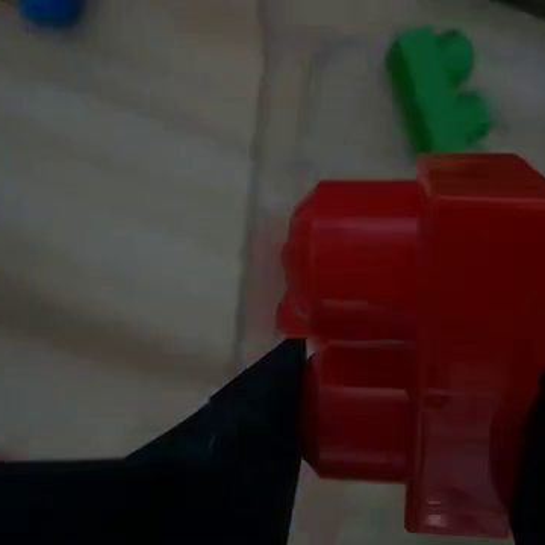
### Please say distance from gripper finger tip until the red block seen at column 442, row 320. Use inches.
1.3

